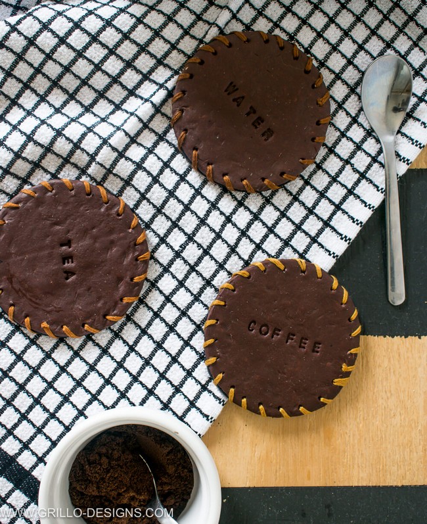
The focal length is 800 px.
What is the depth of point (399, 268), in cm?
46.3
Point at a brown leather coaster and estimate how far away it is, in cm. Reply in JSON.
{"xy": [249, 110], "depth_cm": 45.3}
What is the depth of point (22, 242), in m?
0.439
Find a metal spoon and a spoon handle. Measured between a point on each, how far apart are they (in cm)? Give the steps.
Metal spoon: at (385, 125), depth ≈ 46.4 cm
Spoon handle: at (393, 227), depth ≈ 46.2 cm
Difference across the image ≈ 6.0 cm
Depth difference = 46.4 - 46.2 = 0.2 cm
Total distance = sqrt(difference across the image^2 + depth difference^2) = sqrt(6.0^2 + 0.2^2) = 6.0 cm
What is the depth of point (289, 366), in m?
0.449
